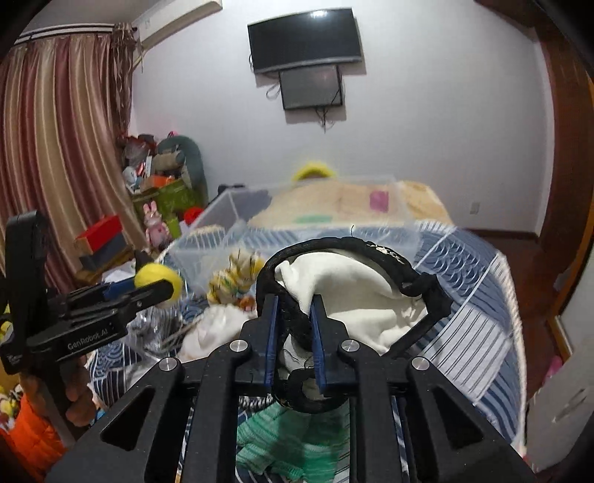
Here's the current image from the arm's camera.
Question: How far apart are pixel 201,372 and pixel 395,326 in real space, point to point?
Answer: Approximately 0.113 metres.

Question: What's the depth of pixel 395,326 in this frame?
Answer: 0.126 metres or so.

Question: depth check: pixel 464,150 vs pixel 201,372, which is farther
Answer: Pixel 464,150 lies farther out.

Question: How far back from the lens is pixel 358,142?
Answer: Its depth is about 1.392 metres.

